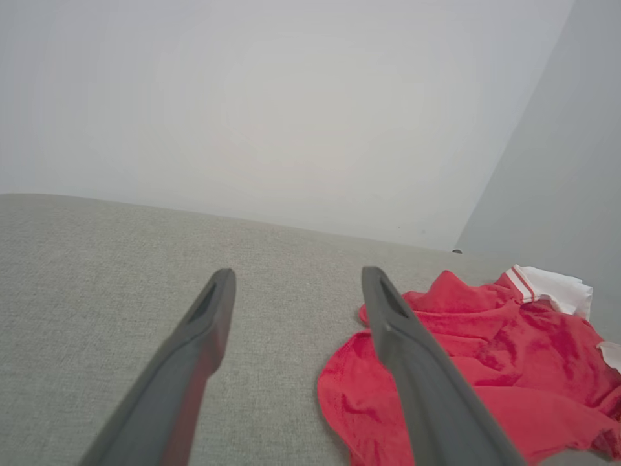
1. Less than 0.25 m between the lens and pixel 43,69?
no
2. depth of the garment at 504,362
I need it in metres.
About 0.272 m from the camera.
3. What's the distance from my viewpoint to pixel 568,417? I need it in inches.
Roughly 8.9 in from the viewpoint.
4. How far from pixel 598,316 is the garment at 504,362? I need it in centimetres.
About 31.9 cm.
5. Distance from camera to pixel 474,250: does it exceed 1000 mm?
no
